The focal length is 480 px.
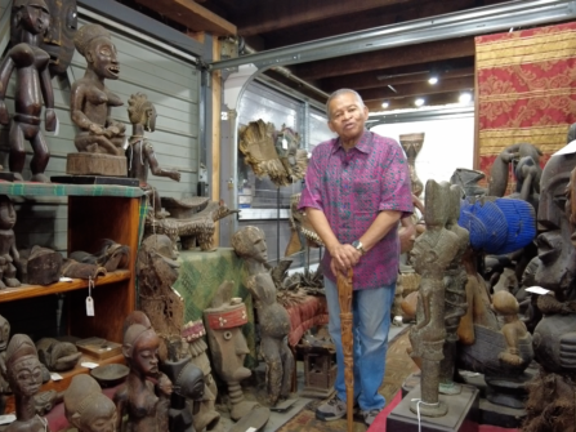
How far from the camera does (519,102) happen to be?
12.6 ft

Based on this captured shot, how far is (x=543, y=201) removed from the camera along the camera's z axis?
1.69m

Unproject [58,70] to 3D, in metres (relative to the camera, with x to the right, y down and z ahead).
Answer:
(-1.40, -0.89, 2.84)

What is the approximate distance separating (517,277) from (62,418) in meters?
2.72

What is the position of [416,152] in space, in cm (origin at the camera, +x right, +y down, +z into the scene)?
(184, -91, 707)

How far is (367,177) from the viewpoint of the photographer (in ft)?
7.62

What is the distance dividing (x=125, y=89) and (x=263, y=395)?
2416 mm

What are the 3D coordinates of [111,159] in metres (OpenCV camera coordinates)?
(-0.91, -0.29, 2.43)

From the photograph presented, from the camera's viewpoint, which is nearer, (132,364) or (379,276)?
(132,364)

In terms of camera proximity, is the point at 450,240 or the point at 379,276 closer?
the point at 450,240

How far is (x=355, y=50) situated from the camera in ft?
12.2

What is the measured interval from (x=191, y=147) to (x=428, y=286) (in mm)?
3177

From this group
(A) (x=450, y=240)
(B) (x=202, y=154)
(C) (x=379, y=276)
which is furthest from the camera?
(B) (x=202, y=154)

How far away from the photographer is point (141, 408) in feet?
6.38

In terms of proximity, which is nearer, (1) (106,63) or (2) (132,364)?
(2) (132,364)

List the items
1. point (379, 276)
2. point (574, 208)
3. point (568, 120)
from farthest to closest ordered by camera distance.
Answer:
point (568, 120)
point (379, 276)
point (574, 208)

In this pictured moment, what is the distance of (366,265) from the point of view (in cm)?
232

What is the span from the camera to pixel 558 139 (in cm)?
373

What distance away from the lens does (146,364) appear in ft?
6.27

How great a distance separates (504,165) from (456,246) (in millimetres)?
1922

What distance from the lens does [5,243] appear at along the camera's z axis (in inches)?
79.8

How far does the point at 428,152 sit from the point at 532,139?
4101 mm

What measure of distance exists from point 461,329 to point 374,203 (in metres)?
0.70
